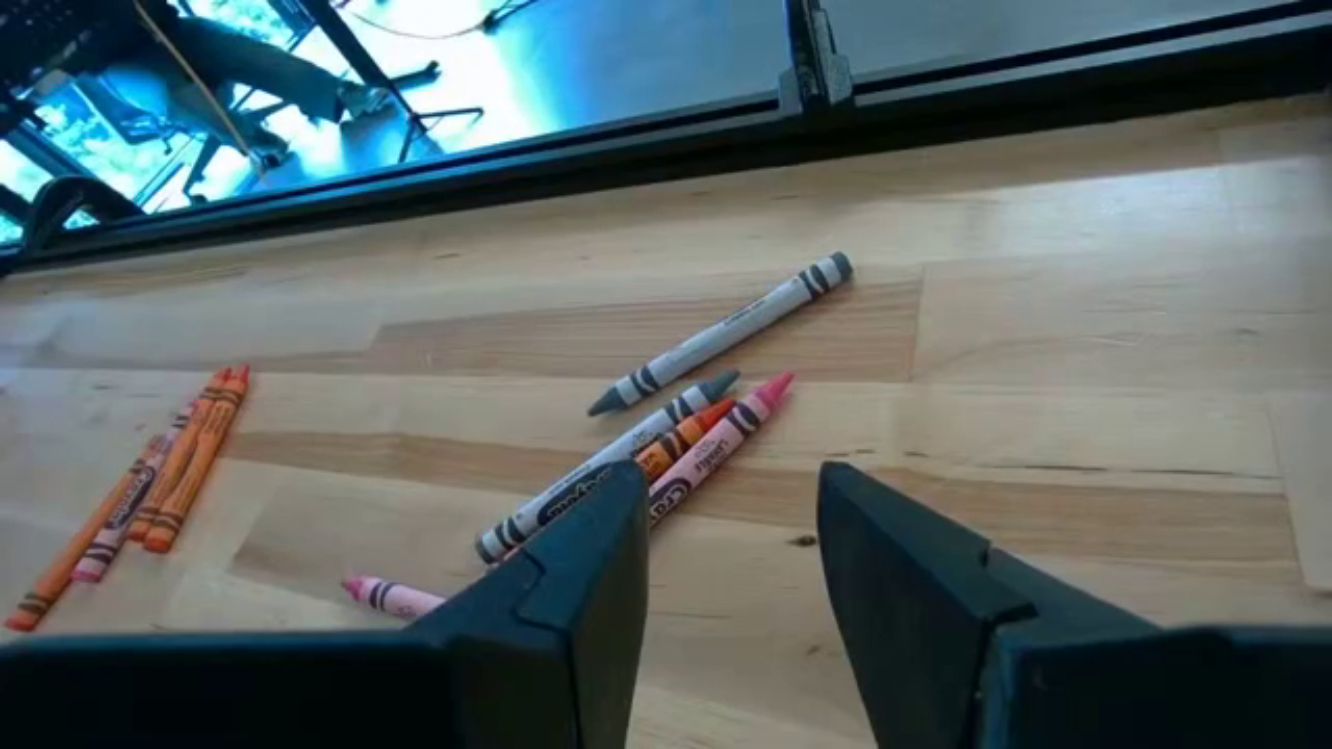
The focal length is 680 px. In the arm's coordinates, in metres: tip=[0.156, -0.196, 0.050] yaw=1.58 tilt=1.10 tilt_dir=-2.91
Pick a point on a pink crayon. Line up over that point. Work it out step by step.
Pink crayon: at (700, 460)
Where the gripper would land: (836, 620)
Offset right in the image ~ -0.030 m
Offset up in the image ~ 0.046 m
Image right, in the arm's axes = (cos(yaw), sin(yaw)) = (cos(1.58), sin(1.58)) = (-0.009, 1.000)
Image up, in the arm's axes = (-sin(yaw), cos(yaw)) = (-1.000, -0.009)
Move = offset right * image right + offset up * image up = -0.030 * (-0.009, 1.000) + 0.046 * (-1.000, -0.009) = (-0.046, -0.030) m
New position = tip + move = (0.156, -0.196) + (-0.046, -0.030) = (0.110, -0.226) m
Length of the move = sqrt((-0.046)**2 + (-0.030)**2) = 0.055 m
Lined up before moving (within 0.02 m)? 0.055 >= 0.02, so no
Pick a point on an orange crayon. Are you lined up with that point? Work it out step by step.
Orange crayon: at (169, 521)
Where the gripper would land: (836, 620)
Offset right in the image ~ -0.255 m
Offset up in the image ~ 0.071 m
Image right, in the arm's axes = (cos(yaw), sin(yaw)) = (cos(1.58), sin(1.58)) = (-0.009, 1.000)
Image up, in the arm's axes = (-sin(yaw), cos(yaw)) = (-1.000, -0.009)
Move = offset right * image right + offset up * image up = -0.255 * (-0.009, 1.000) + 0.071 * (-1.000, -0.009) = (-0.069, -0.256) m
New position = tip + move = (0.156, -0.196) + (-0.069, -0.256) = (0.087, -0.452) m
Length of the move = sqrt((-0.069)**2 + (-0.256)**2) = 0.265 m
Lined up (within 0.02 m)? 0.265 >= 0.02, so no
